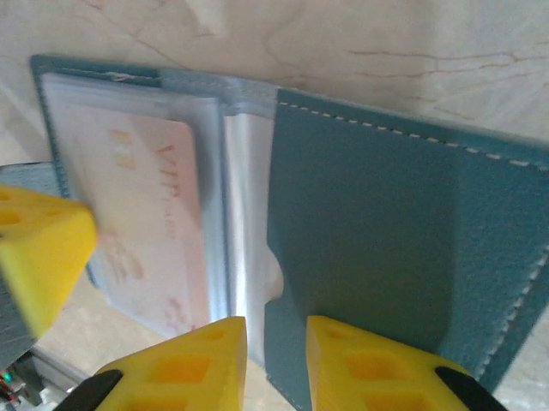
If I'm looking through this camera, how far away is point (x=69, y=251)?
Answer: I'd estimate 11 cm.
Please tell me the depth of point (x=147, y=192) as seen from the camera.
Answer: Depth: 10 cm.
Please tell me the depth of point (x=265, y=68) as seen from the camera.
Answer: I'd estimate 8 cm.
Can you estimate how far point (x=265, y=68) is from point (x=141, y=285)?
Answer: I get 9 cm.
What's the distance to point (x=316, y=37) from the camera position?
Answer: About 8 cm.
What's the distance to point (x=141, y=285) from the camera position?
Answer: Close to 13 cm.
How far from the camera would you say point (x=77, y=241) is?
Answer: Depth: 11 cm.
